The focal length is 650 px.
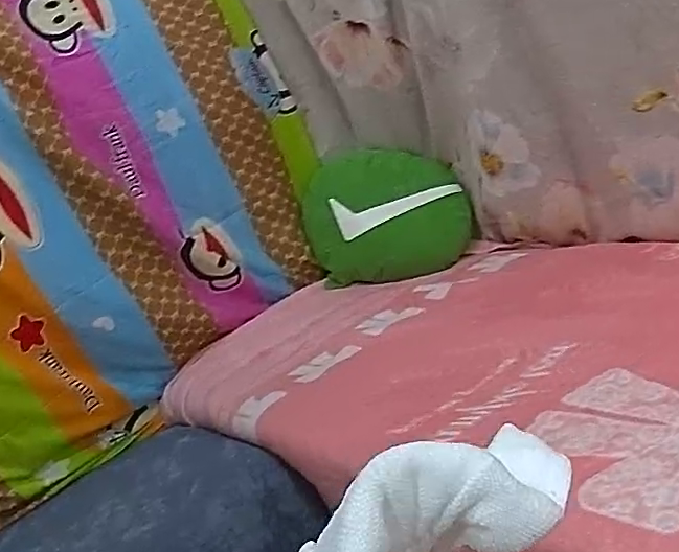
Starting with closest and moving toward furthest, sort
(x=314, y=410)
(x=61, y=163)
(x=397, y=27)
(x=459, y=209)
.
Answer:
(x=314, y=410) → (x=61, y=163) → (x=397, y=27) → (x=459, y=209)

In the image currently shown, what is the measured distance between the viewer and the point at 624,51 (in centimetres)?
88.9

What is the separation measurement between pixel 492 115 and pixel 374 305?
1.365 ft

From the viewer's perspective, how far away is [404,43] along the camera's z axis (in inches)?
47.92

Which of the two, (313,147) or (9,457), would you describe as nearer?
(9,457)

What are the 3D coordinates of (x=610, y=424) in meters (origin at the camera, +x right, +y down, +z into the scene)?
(0.256, 0.131, 0.563)

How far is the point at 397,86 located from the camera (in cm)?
128.9

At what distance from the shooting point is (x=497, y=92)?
1.116 metres

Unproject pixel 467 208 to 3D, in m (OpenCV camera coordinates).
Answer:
(0.261, -0.146, 1.333)

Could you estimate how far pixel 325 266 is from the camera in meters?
1.403

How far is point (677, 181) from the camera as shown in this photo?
3.062ft

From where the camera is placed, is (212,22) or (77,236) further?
(212,22)

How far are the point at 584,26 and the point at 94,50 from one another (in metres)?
0.840

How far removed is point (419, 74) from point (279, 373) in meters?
0.648

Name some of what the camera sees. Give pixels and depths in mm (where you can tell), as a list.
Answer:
- white crumpled cloth (456,505)
- green check-mark cushion (388,213): 1322 mm

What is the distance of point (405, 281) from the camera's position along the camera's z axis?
128.5 centimetres

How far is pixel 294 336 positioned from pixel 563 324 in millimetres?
522

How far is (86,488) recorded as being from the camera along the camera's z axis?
1042 millimetres
